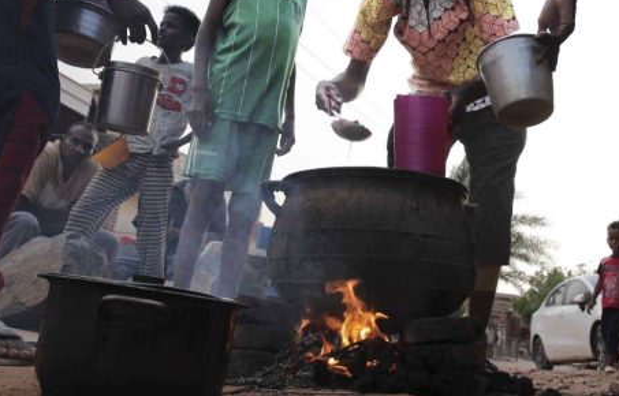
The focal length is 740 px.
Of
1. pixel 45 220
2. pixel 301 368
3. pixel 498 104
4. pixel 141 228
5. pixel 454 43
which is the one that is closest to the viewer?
pixel 498 104

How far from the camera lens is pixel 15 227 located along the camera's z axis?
253 inches

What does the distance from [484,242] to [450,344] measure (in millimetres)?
762

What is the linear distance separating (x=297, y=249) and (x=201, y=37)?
76.9 inches

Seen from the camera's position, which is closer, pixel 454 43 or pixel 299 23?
pixel 454 43

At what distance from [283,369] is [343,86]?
185cm

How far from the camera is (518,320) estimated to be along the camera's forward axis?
3175 cm

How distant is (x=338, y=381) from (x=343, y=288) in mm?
409

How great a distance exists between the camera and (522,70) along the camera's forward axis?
255 centimetres

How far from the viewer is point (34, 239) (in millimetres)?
5981

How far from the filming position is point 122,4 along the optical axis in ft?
11.6

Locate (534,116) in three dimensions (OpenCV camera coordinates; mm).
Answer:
(823, -296, 2638)

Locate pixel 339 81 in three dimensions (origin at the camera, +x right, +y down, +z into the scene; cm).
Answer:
(18, -69, 436)

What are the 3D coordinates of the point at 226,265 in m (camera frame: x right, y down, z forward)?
(-0.52, 0.42, 4.72)

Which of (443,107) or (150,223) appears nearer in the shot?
(443,107)

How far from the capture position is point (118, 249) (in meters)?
7.20

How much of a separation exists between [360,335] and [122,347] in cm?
146

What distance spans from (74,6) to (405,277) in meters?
3.01

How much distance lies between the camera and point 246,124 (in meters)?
4.69

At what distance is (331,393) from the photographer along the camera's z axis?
273 cm

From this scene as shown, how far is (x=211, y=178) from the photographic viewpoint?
178 inches

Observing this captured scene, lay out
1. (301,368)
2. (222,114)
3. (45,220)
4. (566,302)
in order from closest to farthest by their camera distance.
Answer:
(301,368) → (222,114) → (45,220) → (566,302)
